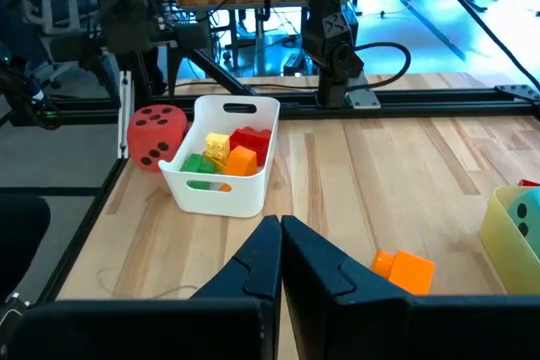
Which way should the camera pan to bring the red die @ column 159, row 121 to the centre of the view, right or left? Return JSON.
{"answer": "left"}
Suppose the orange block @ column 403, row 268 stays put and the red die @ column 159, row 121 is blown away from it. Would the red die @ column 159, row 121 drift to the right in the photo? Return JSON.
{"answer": "no"}
